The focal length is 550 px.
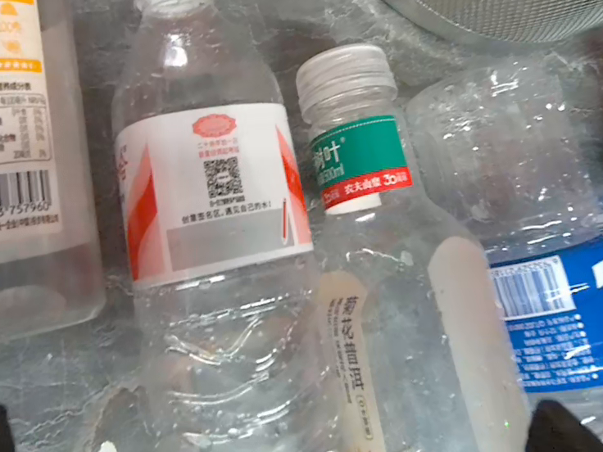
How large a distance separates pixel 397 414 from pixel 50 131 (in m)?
0.142

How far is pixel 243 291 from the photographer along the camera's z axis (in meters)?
0.176

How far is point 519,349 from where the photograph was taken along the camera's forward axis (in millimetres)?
224

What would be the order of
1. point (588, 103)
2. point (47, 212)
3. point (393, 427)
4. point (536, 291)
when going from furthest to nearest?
1. point (588, 103)
2. point (536, 291)
3. point (393, 427)
4. point (47, 212)

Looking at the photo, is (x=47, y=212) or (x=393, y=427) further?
(x=393, y=427)

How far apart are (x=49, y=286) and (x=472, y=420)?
144mm

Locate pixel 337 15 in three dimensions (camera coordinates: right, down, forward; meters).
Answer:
(0.018, -0.100, 0.267)

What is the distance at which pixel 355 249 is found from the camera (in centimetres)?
21.4

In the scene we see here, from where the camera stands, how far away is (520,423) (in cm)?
20.7

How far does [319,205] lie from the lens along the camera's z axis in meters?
0.252

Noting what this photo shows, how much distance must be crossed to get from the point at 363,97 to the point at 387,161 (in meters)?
0.026

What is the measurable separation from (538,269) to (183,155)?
13.7cm

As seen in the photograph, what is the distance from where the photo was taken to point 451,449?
7.86 inches

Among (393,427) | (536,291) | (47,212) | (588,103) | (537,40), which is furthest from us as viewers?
(588,103)

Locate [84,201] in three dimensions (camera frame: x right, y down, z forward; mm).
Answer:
(-70, -8, 175)

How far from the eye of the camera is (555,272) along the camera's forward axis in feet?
0.708

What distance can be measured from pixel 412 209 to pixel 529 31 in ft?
0.419

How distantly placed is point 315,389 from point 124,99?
10.8 cm

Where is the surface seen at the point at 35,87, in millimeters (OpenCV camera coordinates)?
(-84, -41, 164)

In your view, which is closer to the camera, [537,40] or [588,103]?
[537,40]

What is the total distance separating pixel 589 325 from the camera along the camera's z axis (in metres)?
0.216

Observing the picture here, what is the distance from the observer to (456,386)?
204 millimetres

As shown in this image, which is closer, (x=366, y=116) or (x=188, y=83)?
(x=188, y=83)
